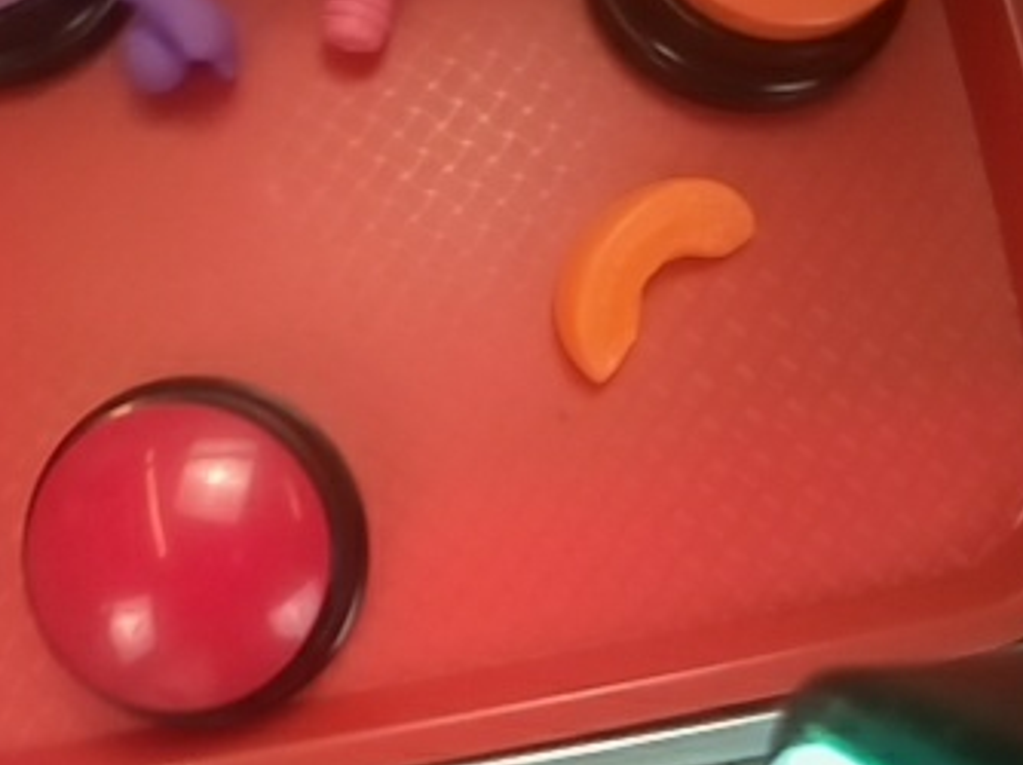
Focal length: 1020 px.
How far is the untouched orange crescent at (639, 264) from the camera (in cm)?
26.3
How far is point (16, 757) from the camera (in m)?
0.261
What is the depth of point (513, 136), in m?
0.270
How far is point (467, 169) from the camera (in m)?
0.269
